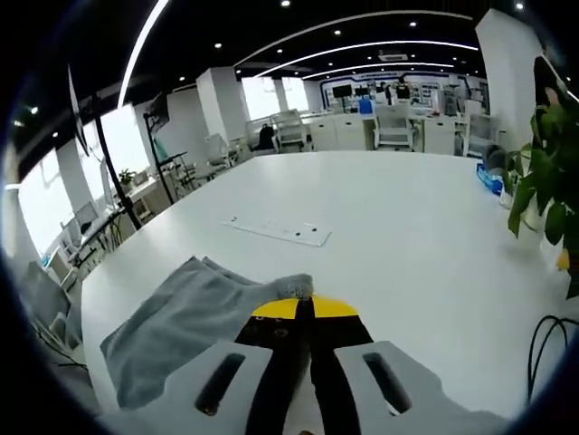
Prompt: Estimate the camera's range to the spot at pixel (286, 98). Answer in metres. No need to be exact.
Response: 5.6 m

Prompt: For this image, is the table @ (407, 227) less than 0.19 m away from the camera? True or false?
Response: False

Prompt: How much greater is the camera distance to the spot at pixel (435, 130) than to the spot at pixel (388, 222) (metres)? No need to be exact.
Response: 1.4 m

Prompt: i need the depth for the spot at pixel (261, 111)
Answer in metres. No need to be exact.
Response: 5.2 m

